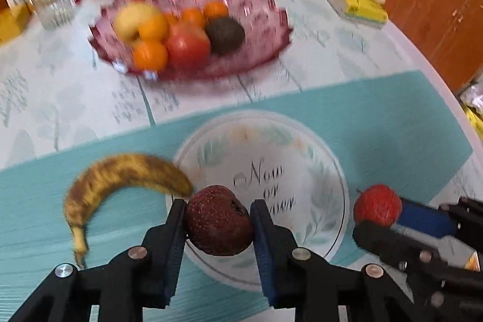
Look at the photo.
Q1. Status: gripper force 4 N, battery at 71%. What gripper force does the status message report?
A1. The reported gripper force is 4 N.

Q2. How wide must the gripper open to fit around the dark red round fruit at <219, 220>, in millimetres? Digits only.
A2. 29

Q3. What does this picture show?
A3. A black gripper is over a table with a teal and white covering, where there is a spotted banana, a round plate-like design with writing on it, and a pink bowl of fruit.

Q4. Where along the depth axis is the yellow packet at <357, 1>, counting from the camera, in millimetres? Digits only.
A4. 432

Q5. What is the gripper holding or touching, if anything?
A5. It has a dark red, round fruit between its fingers.

